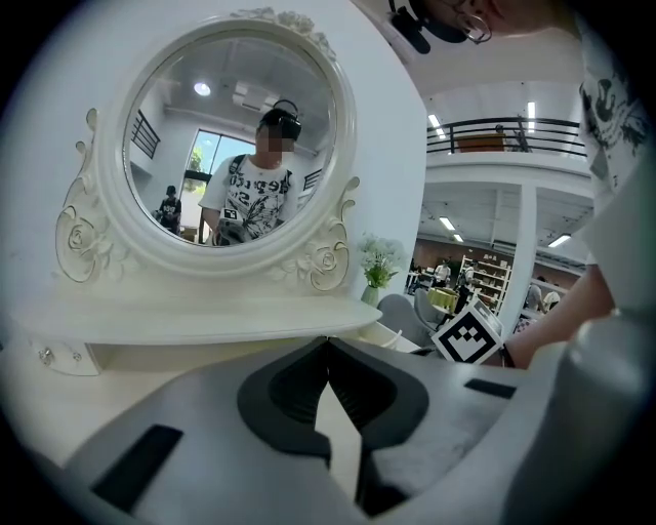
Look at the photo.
- Which sits in front relative to the camera, the spot at column 192, row 258 or the spot at column 394, row 242?
- the spot at column 192, row 258
- Let me know the depth of the spot at column 438, row 174.
- 2.214 m
- Camera distance of the spot at column 446, row 218?
- 3.715 m
- The spot at column 327, row 263: more than 0.9 m from the lens or not?
- nope
- is the spot at column 313, row 296 closer than 0.21 m to the camera
- nope
- If you measured straight from the spot at column 394, row 242 to the spot at column 313, row 296 with a ruler, what would you get?
- 0.255 m
- Work out how far the spot at column 318, row 393 is from the camera's viewpoint.
- 0.088 m
